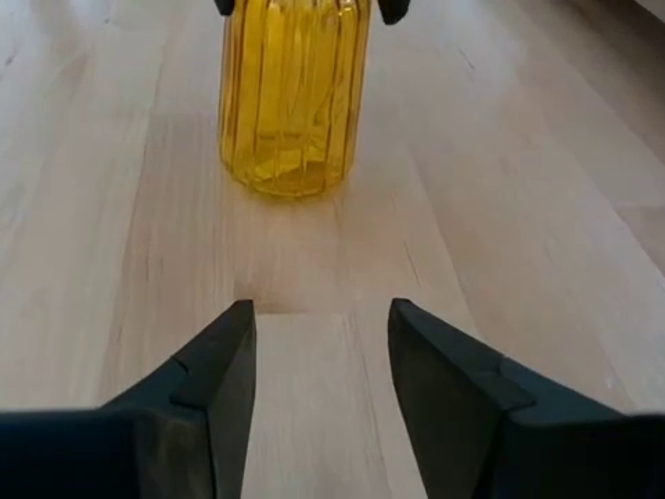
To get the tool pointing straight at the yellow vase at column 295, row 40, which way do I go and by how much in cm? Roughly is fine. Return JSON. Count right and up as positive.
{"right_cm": 0, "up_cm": 7}
